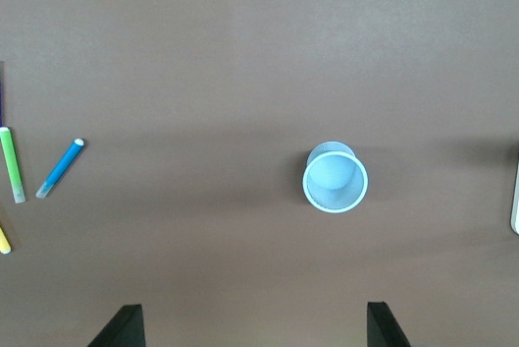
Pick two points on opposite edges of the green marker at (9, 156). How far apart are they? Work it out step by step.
Real size ≈ 13.2 cm
Opposite edges: (3, 126), (20, 201)
Size in pixels = √((20 - 3)² + (201 - 126)²) = 77 px
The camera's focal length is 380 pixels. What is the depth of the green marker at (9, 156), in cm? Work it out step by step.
Depth = focal length · real size / size in pixels = 380 · 13.2 / 77 = 65.1 cm
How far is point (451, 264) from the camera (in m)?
0.663
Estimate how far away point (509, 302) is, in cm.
67.5
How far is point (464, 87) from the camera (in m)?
0.587
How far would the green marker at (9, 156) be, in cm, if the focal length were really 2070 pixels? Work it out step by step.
Depth = focal length · real size / size in pixels = 2070 · 13.2 / 77 = 354.9 cm
